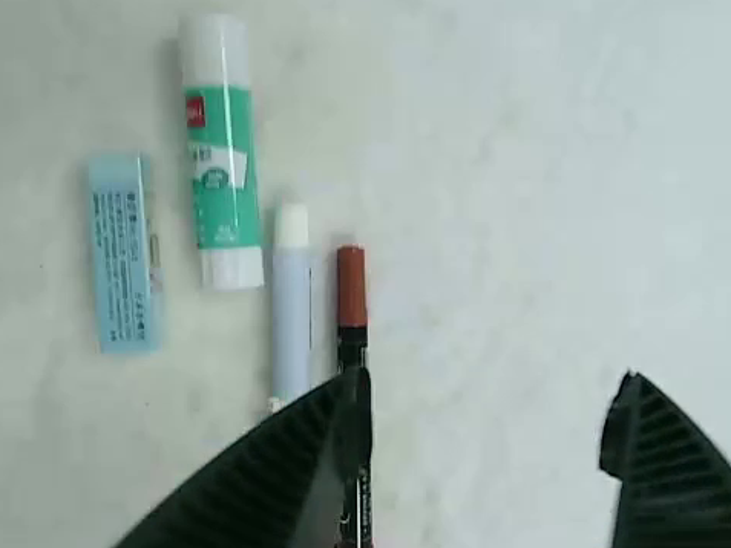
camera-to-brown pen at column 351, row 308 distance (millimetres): 252
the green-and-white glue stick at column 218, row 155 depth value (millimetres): 233
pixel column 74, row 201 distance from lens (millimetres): 246
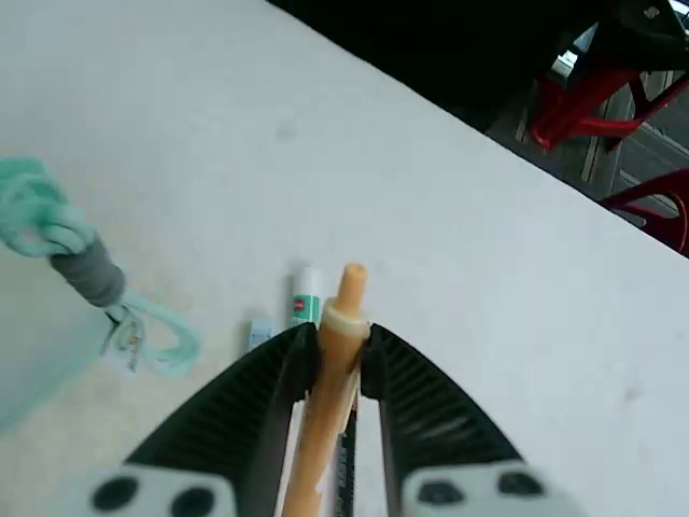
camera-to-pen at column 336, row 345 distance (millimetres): 130
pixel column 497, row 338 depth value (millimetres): 437
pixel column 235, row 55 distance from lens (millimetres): 398
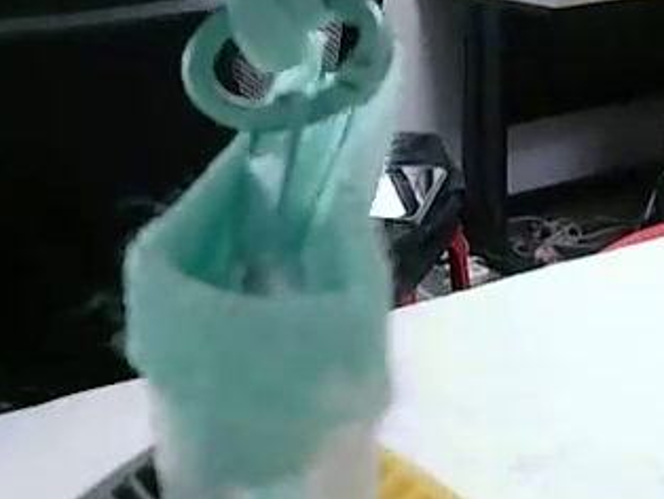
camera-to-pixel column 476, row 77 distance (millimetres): 2317
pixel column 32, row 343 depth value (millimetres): 676
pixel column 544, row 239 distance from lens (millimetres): 2430
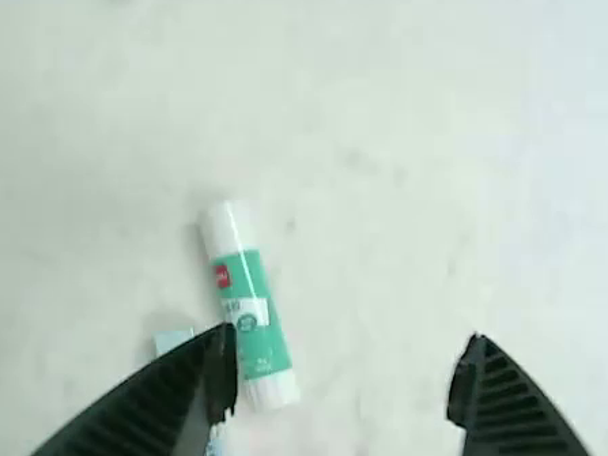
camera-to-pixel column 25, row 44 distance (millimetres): 281
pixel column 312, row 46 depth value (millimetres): 309
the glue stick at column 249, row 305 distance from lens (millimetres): 263
